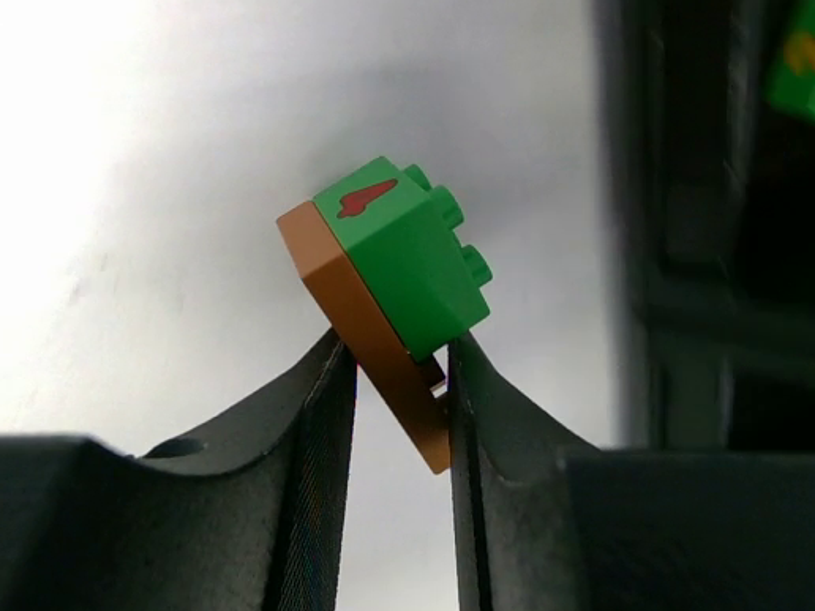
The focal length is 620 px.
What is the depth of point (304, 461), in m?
0.084
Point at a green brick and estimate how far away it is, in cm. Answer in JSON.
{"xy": [392, 221], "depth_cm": 11.2}
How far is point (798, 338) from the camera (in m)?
0.153
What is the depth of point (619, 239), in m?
0.199
